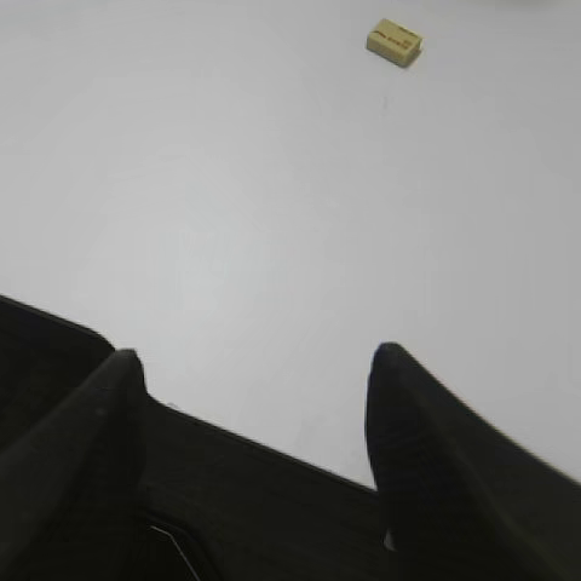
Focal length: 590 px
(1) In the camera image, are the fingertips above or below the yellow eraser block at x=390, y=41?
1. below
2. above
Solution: 1. below
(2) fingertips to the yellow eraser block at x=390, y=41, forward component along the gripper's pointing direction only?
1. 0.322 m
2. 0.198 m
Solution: 1. 0.322 m
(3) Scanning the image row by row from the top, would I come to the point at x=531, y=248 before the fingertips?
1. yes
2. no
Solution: 1. yes
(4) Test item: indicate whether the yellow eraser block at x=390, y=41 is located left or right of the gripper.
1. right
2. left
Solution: 1. right
